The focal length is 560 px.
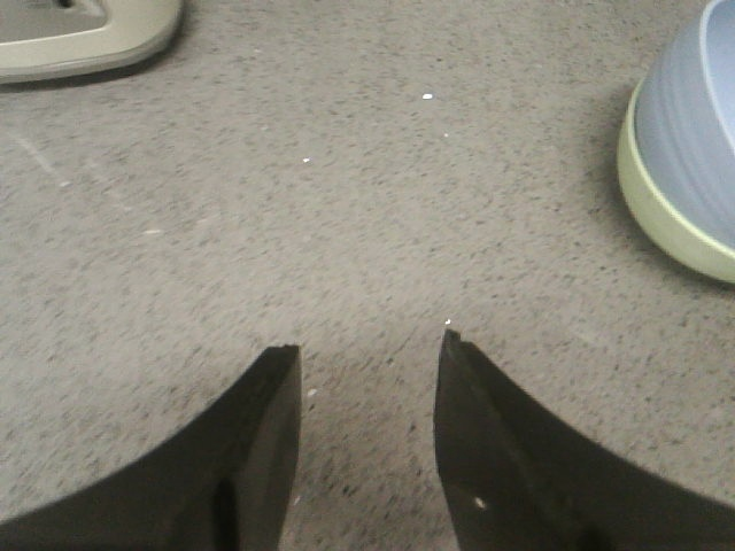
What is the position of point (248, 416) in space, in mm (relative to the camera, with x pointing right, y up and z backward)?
(-18, -25, -85)

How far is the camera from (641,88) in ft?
0.87

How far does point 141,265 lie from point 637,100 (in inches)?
10.03

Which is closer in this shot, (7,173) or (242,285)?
(242,285)

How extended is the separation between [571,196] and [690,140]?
9.2cm

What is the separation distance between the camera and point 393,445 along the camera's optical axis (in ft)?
0.84

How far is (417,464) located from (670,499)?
0.659 feet

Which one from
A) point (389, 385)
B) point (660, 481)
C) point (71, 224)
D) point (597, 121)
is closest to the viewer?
point (660, 481)

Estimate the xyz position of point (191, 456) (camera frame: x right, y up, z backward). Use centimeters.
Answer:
(-2.3, -2.7, -7.4)

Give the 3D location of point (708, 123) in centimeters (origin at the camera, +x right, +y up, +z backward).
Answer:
(13.0, 4.9, -21.8)

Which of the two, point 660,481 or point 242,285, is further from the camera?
point 242,285

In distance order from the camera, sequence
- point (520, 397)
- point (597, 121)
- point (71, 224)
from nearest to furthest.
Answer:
point (520, 397) → point (71, 224) → point (597, 121)

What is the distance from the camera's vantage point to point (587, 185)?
32.0 centimetres

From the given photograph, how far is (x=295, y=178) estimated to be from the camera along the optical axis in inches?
12.39

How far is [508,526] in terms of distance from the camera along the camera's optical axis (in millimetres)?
79

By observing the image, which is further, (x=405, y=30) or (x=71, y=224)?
(x=405, y=30)

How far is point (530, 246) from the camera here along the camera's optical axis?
0.30m

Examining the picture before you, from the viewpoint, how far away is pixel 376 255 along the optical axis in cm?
29.6

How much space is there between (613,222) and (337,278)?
0.15m

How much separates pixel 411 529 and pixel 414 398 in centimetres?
5.5

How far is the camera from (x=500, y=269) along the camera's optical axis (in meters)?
0.30

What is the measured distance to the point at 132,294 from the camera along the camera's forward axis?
283 mm

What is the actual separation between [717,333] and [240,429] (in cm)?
28.0
